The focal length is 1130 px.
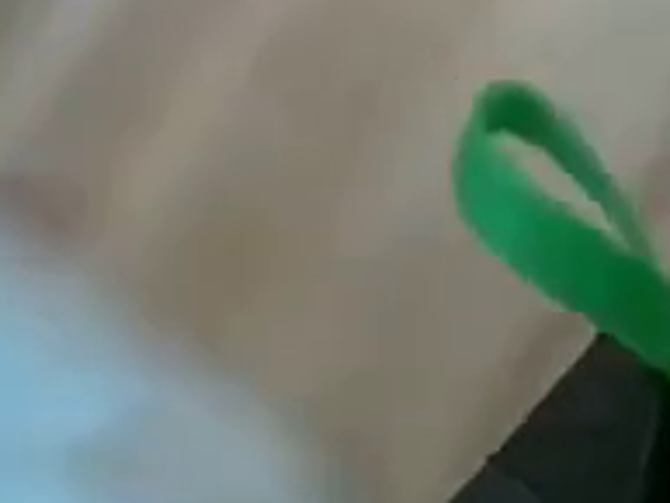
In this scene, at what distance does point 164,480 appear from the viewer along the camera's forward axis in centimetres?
21.7

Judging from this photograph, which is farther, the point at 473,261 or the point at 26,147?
the point at 26,147

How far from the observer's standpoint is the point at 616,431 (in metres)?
0.078

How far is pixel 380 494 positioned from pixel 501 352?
3.3cm

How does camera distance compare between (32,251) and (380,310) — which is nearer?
(380,310)

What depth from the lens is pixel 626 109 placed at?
0.630ft

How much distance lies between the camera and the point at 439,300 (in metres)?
0.202

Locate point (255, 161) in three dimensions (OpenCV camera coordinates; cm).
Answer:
(-1.4, -1.7, 21.3)

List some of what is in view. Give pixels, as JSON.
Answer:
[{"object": "thin green rubber band", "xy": [564, 223]}]

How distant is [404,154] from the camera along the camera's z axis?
0.670 feet

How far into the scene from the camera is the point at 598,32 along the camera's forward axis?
194mm

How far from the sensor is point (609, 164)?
0.193 m

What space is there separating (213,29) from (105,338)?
0.060m

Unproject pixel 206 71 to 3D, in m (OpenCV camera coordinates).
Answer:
(-0.023, -0.034, 0.216)

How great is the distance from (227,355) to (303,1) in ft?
0.218

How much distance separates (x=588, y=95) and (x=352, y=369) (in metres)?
0.065

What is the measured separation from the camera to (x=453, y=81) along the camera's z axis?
20.2 centimetres
